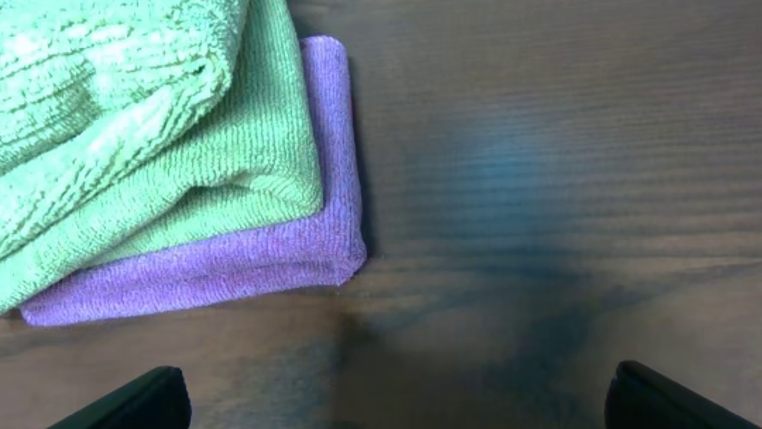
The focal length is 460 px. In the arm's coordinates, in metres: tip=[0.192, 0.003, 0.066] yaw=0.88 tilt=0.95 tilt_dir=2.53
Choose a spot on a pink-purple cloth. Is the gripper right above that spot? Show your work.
Pink-purple cloth: at (242, 264)
Spot straight below the gripper: (409, 419)
Gap right in the image ≈ -0.061 m
Gap up in the image ≈ 0.052 m
Image right, in the arm's axes = (cos(yaw), sin(yaw)) = (cos(0.88), sin(0.88)) = (0.637, 0.771)
Image up, in the arm's axes = (-sin(yaw), cos(yaw)) = (-0.771, 0.637)
Move = gap right × image right + gap up × image up = -0.061 × (0.637, 0.771) + 0.052 × (-0.771, 0.637) = (-0.079, -0.014) m
New position = tip + move = (0.192, 0.003) + (-0.079, -0.014) = (0.113, -0.011) m
Length of the move = √((-0.079)² + (-0.014)²) = 0.080 m
Lined up (within 0.02 m)? 0.080 ≥ 0.02, so no
